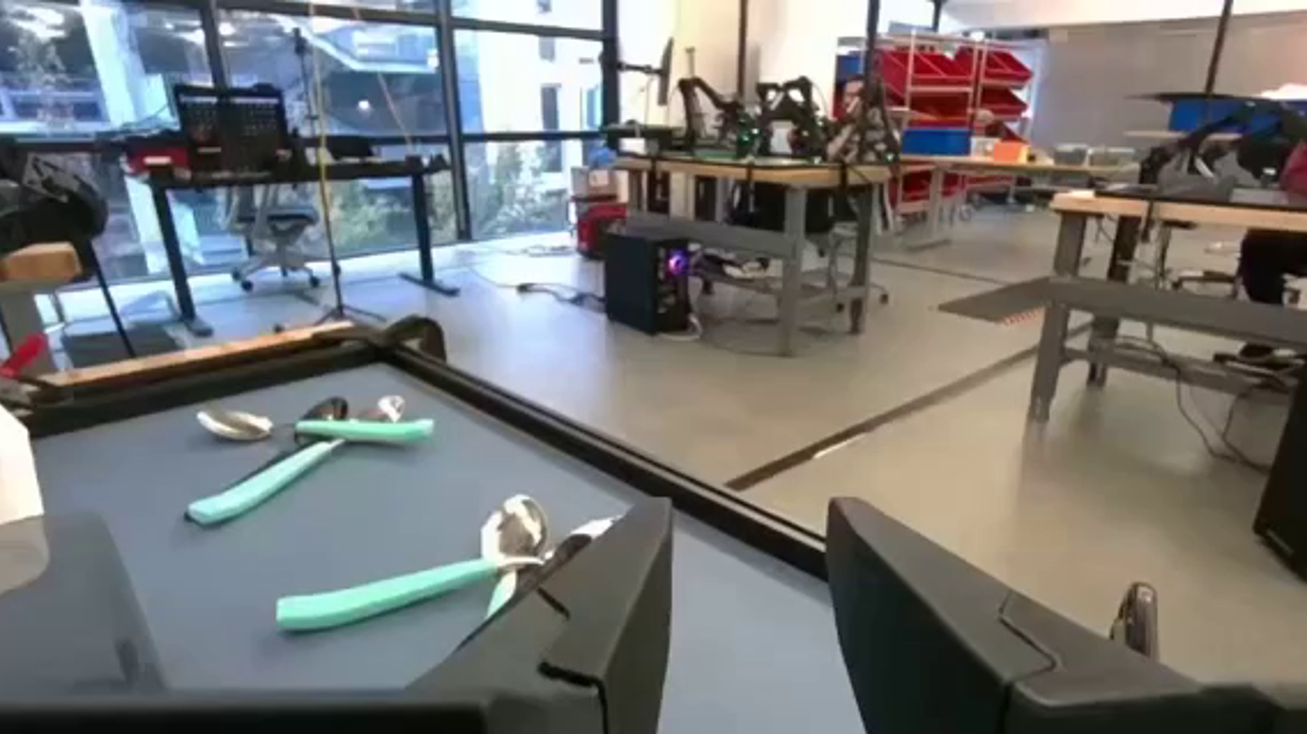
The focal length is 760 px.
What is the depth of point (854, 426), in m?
2.76
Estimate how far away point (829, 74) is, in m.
4.38
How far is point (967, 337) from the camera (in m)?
3.78
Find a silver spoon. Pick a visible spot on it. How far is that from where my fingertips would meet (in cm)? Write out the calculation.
Where the fingertips would meet: at (769, 546), depth ~ 10.9 cm
Silver spoon: at (518, 528), depth ~ 44.1 cm
Forward = object depth - fingertip depth = 44.1 - 10.9 = 33.2 cm
Right of the fingertips ~ -11.4 cm
Down from the fingertips ~ 4.6 cm
Straight-line distance = sqrt(forward**2 + right**2 + down**2) = sqrt(33.2**2 + (-11.4)**2 + 4.6**2) = 35.4 cm
